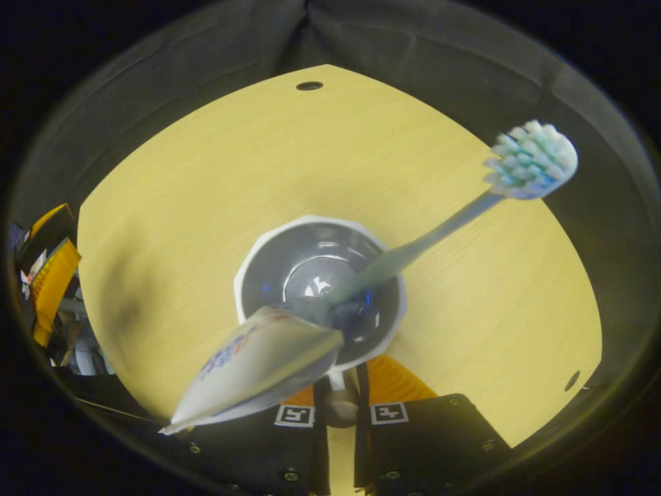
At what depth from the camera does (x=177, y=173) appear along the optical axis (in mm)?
274

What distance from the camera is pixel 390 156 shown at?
0.274 meters

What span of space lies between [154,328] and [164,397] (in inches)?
4.15

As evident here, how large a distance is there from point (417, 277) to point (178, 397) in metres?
0.321

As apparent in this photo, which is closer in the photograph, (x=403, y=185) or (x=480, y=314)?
(x=480, y=314)

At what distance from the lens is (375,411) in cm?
6.0

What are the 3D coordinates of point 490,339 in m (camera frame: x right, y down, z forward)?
(0.170, 0.103, 0.176)

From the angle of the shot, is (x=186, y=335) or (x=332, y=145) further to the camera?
(x=332, y=145)

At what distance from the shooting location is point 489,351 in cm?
17.1

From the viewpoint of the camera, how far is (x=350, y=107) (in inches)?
12.56

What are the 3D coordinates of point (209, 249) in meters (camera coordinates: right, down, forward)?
(-0.135, -0.002, 0.230)

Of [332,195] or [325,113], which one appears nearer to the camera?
[332,195]

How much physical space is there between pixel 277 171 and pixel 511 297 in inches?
12.77

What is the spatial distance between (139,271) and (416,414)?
33.6cm

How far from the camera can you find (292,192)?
25.2 cm

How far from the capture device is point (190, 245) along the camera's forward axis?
9.17 inches

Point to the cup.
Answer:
(319, 289)

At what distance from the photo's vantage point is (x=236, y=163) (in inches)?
10.88
